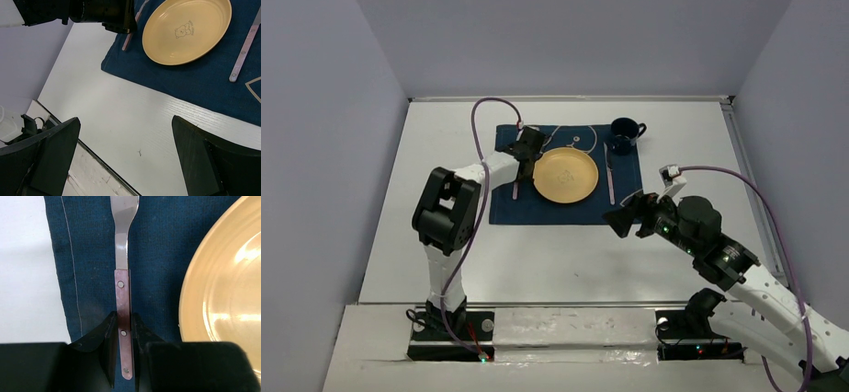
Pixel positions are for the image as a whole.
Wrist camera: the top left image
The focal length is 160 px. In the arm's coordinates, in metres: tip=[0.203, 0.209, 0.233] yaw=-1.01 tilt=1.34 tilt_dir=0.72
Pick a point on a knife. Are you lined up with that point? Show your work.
Knife: pixel (245, 44)
Where the gripper would land if lowered straight down: (190, 145)
Gap right in the picture: about 0.130 m
Gap up in the picture: about 0.166 m
Picture right, in the arm's axes = (cos(yaw), sin(yaw)) = (cos(-1.01), sin(-1.01)) = (0.532, -0.847)
Picture up, in the arm's axes = (-sin(yaw), cos(yaw)) = (0.847, 0.532)
Move = gap right * picture right + gap up * picture up = 0.130 * (0.532, -0.847) + 0.166 * (0.847, 0.532) = (0.210, -0.022) m
Goal = tip + move = (0.203, 0.209) + (0.210, -0.022) = (0.413, 0.187) m
Length of the move = sqrt(0.210^2 + (-0.022)^2) = 0.211 m
Lined up (within 0.02 m)? 0.211 >= 0.02, so no
